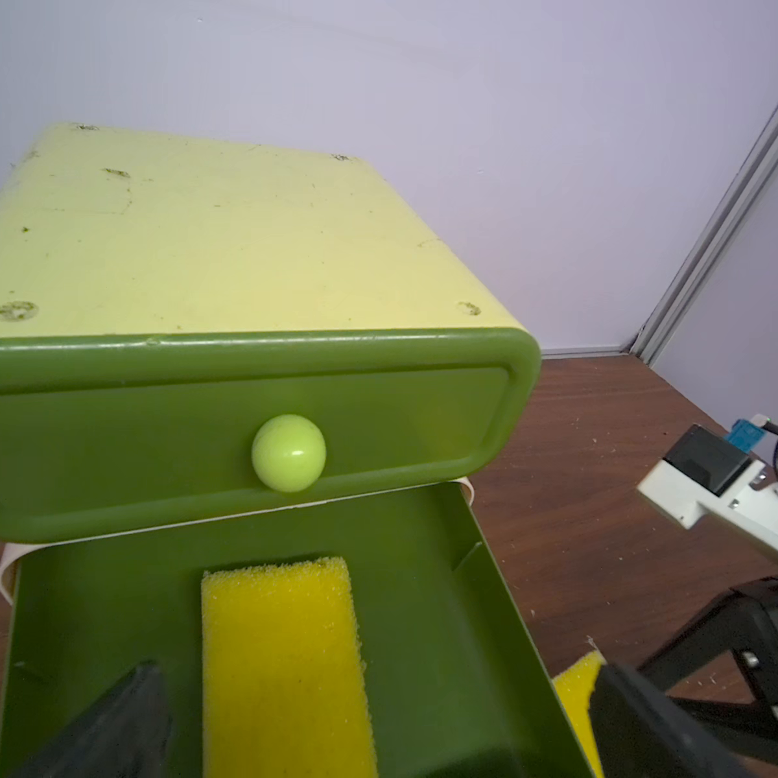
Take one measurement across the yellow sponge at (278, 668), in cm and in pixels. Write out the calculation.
Physical span ≈ 6.5 cm
Opposite edges: (203, 669), (363, 667)
Span in the image = sqrt((363 - 203)^2 + (669 - 667)^2) = 160 px
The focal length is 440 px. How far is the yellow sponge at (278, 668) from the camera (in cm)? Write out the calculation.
Distance = focal length * physical span / span in the image = 440 * 6.5 / 160 = 17.9 cm
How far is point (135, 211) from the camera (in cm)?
17.3
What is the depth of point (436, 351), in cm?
15.3
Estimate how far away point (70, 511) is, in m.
0.139
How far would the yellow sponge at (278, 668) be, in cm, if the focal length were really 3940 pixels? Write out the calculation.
Distance = focal length * physical span / span in the image = 3940 * 6.5 / 160 = 160.1 cm
